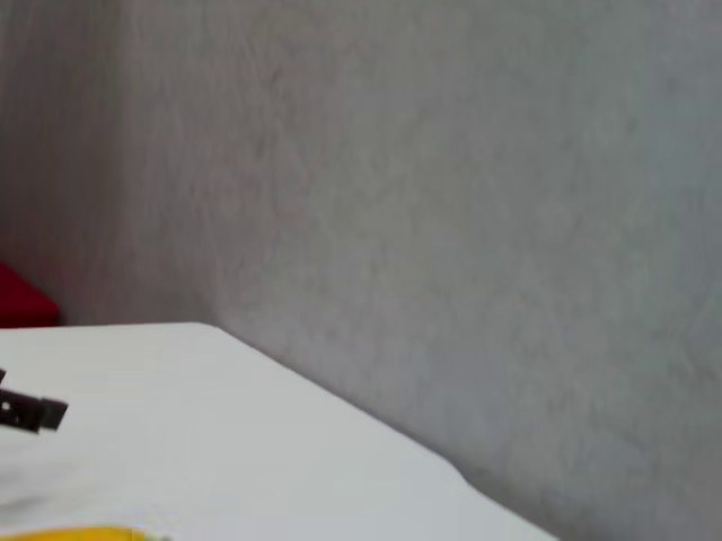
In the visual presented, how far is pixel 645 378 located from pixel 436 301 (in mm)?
221

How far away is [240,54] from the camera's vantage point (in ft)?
3.04

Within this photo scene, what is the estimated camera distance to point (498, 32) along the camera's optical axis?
0.66 meters

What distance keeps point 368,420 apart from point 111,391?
271 mm

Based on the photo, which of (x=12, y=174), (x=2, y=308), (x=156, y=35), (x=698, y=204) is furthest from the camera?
(x=12, y=174)

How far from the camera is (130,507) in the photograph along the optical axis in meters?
0.50

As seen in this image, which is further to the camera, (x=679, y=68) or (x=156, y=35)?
(x=156, y=35)

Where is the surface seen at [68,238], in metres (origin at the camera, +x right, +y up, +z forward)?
(-0.557, 0.063, 1.279)

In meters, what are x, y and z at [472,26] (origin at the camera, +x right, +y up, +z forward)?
(0.102, 0.243, 0.678)

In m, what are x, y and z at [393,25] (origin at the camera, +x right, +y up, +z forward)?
(0.027, 0.269, 0.747)

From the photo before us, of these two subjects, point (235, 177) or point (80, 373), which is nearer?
point (80, 373)

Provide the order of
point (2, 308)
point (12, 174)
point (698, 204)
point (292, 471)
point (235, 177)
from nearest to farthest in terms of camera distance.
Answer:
1. point (698, 204)
2. point (292, 471)
3. point (235, 177)
4. point (2, 308)
5. point (12, 174)

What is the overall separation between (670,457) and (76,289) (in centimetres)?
105.9

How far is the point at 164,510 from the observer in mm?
503

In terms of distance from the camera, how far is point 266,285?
90.3cm

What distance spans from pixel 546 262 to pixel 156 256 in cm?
67.3

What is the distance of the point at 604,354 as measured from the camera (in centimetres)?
58.2

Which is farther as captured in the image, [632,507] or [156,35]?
[156,35]

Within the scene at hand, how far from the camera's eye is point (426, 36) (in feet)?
2.35

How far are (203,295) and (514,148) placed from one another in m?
0.54

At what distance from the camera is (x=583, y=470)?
23.37 inches

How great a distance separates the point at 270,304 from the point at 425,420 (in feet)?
0.94

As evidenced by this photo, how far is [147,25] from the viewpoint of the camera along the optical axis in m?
1.08
